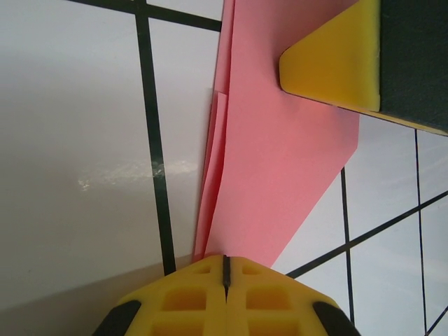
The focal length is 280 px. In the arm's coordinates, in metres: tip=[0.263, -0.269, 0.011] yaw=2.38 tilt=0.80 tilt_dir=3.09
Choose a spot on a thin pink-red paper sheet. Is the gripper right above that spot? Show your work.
Thin pink-red paper sheet: at (282, 145)
Spot straight below the gripper: (219, 267)
Offset right in the image ≈ 0.031 m
Offset up in the image ≈ 0.045 m
Image right, in the arm's axes = (cos(yaw), sin(yaw)) = (cos(2.38), sin(2.38)) = (-0.724, 0.690)
Image up, in the arm's axes = (-sin(yaw), cos(yaw)) = (-0.690, -0.724)
Move = offset right × image right + offset up × image up = 0.031 × (-0.724, 0.690) + 0.045 × (-0.690, -0.724) = (-0.053, -0.011) m
New position = tip + move = (0.263, -0.269) + (-0.053, -0.011) = (0.210, -0.280) m
Length of the move = √((-0.053)² + (-0.011)²) = 0.054 m
Lined up (within 0.02 m)? 0.054 ≥ 0.02, so no
